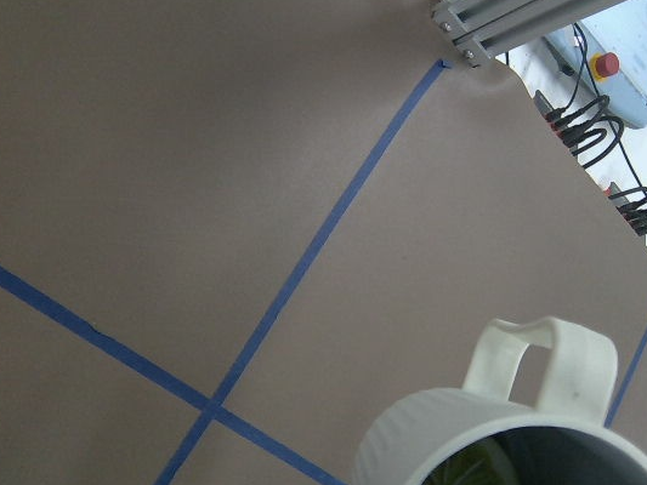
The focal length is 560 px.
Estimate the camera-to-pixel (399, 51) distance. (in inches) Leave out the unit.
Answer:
19.1
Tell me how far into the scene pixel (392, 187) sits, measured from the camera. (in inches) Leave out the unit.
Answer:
18.8
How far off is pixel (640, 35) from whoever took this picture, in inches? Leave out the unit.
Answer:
30.3
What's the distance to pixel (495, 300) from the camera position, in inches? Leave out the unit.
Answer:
20.8
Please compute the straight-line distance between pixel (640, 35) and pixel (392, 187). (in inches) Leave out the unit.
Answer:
20.9
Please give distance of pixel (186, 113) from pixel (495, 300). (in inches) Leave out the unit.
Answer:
12.7
